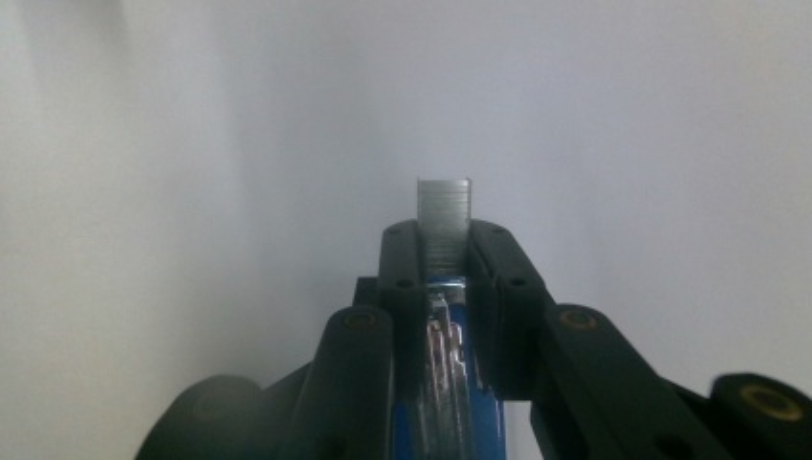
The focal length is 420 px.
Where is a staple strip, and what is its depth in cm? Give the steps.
Pixel: (443, 219)
Endpoints: (444, 181), (444, 275)
Size in pixels = 275 - 181 = 94 px
True size ≈ 2.3 cm
Depth = focal length · true size / size in pixels = 420 · 2.3 / 94 = 10.3 cm
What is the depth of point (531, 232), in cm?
18.9
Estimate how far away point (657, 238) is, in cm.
18.8
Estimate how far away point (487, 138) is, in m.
0.190
